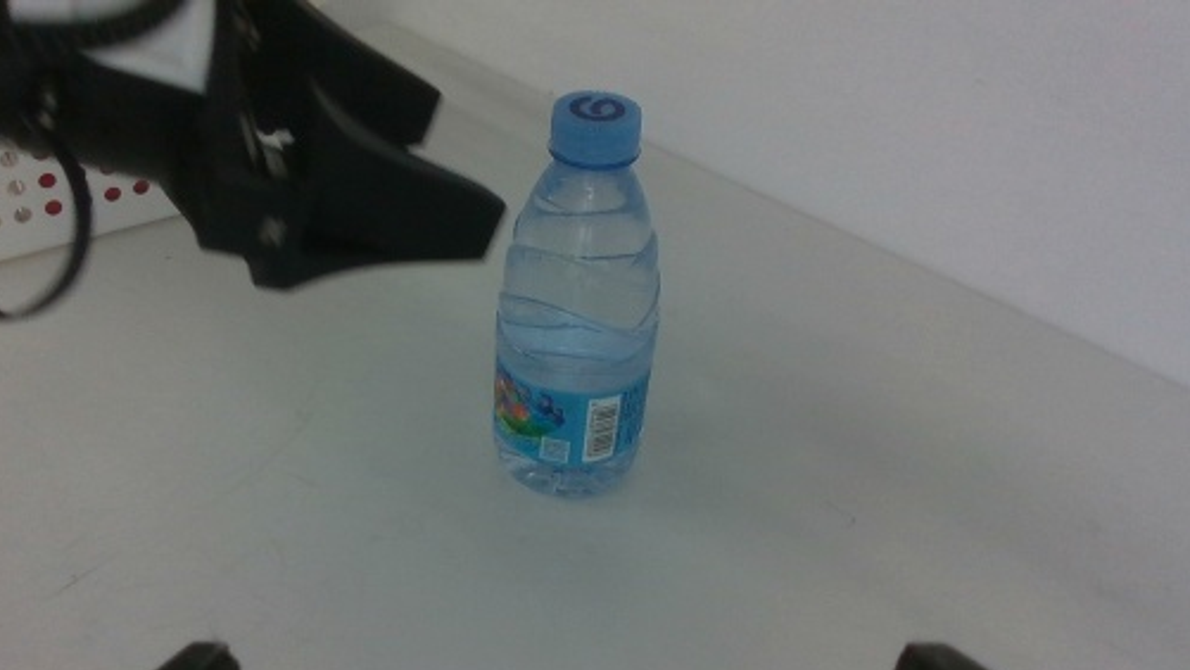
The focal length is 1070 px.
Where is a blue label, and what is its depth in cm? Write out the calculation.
Pixel: (575, 424)
Edge pixels: (496, 412), (642, 423)
Size in the image = √((642 − 496)² + (423 − 412)²) = 146 px
True size ≈ 6.0 cm
Distance from the camera = focal length × true size / size in the image = 1070 × 6.0 / 146 = 44.0 cm
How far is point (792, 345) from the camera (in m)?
0.548
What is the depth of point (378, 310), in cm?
56.2
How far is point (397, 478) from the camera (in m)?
0.468
